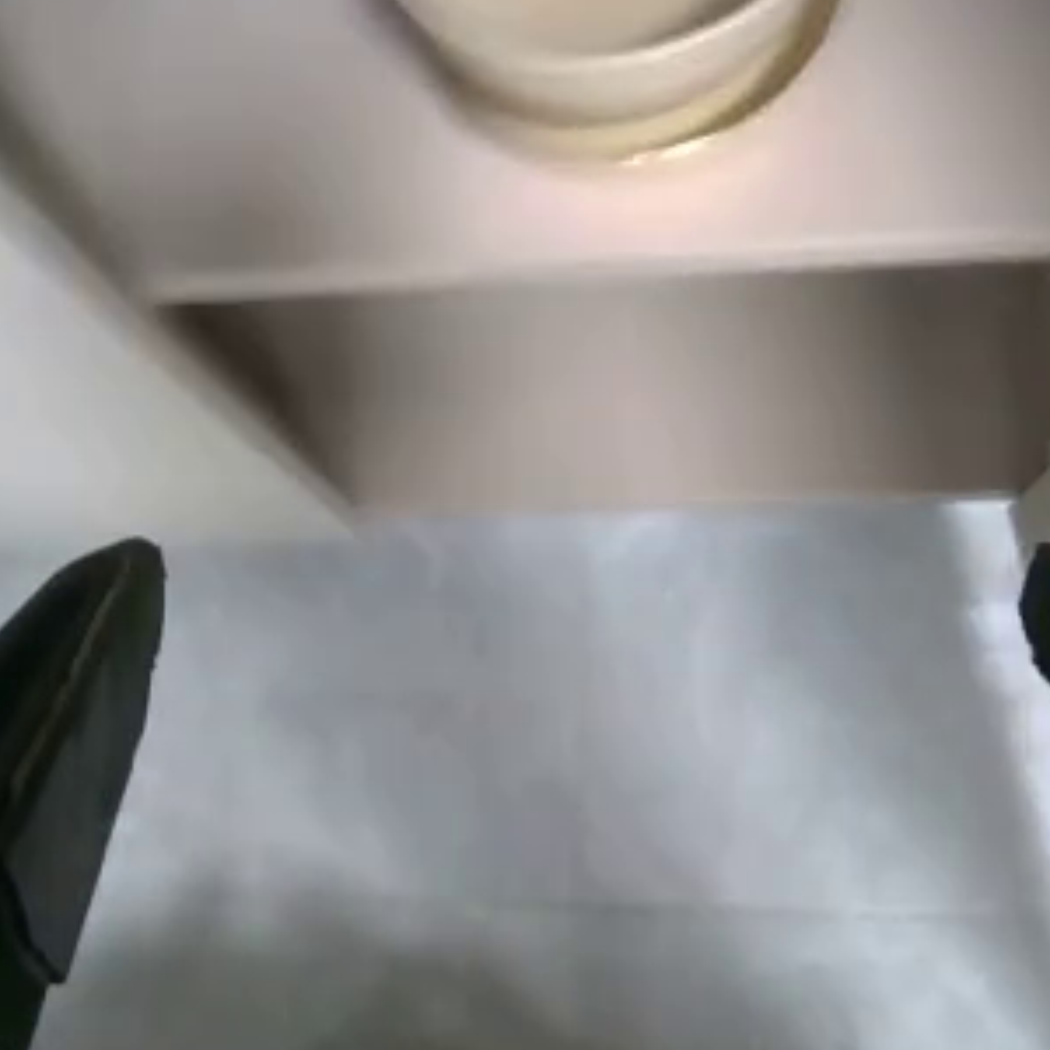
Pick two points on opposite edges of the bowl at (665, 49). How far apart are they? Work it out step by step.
Real span ≈ 11.4 cm
Edges: (435, 49), (792, 49)
Apparent span = 792 − 435 = 357 px
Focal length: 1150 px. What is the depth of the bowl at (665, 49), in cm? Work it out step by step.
Depth = focal length × real span / apparent span = 1150 × 11.4 / 357 = 36.7 cm
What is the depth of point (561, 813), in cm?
75.7
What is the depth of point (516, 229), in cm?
39.8
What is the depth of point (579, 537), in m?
0.781
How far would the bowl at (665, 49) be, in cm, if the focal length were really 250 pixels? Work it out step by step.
Depth = focal length × real span / apparent span = 250 × 11.4 / 357 = 8.0 cm
